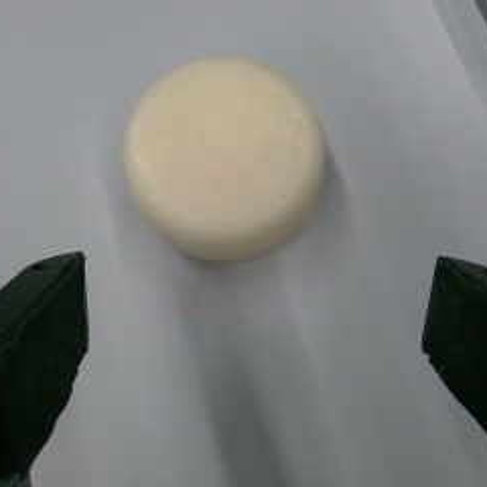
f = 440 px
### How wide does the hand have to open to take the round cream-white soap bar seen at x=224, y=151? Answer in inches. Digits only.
2.4

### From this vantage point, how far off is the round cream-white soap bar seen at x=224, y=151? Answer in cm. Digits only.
13.6

